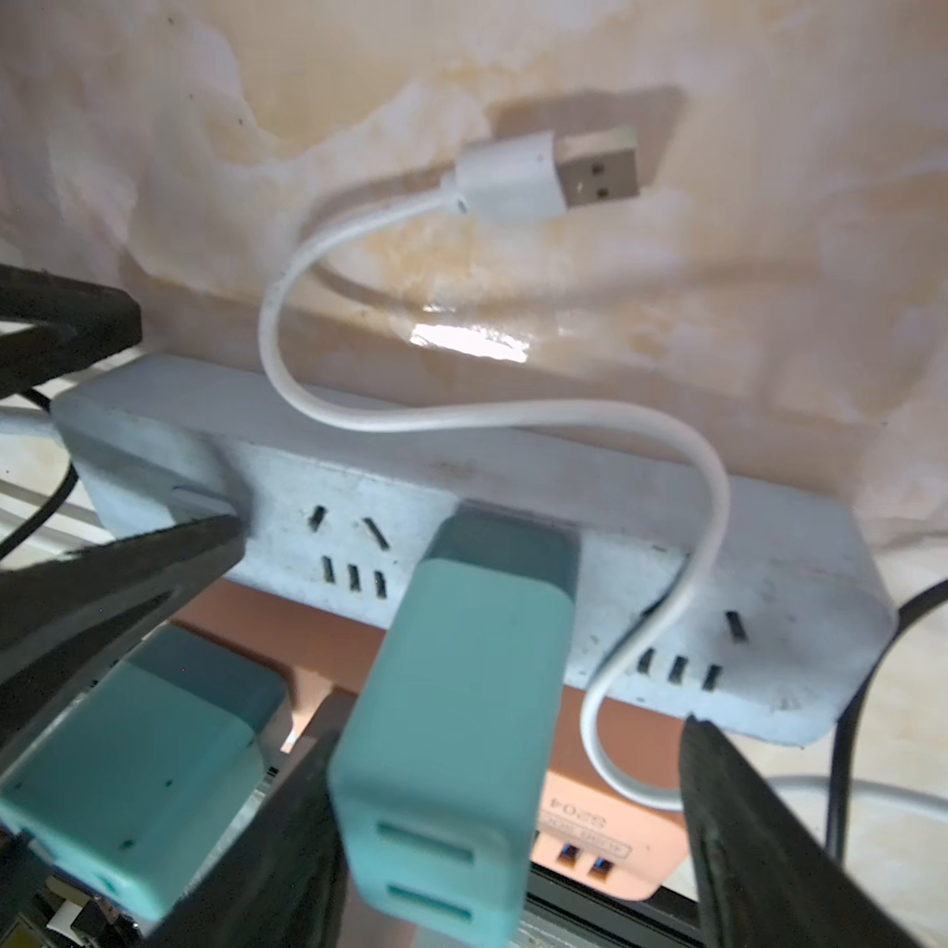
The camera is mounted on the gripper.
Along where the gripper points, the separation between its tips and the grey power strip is 1.6 inches.
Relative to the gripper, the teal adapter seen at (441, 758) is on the left.
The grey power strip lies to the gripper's left.
